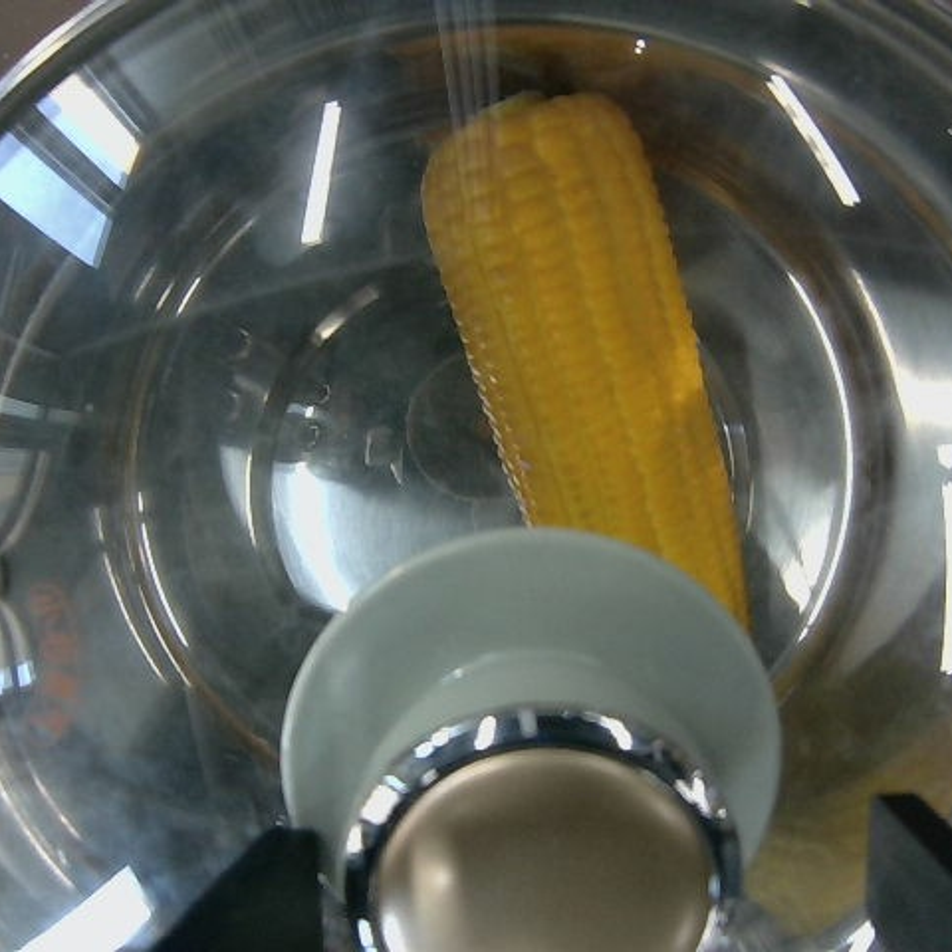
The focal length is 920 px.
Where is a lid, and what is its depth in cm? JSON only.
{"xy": [177, 411], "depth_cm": 22.2}
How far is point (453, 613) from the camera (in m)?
0.118
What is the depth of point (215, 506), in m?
0.237
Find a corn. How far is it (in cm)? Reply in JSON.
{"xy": [548, 229], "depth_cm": 17.7}
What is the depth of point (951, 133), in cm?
14.8
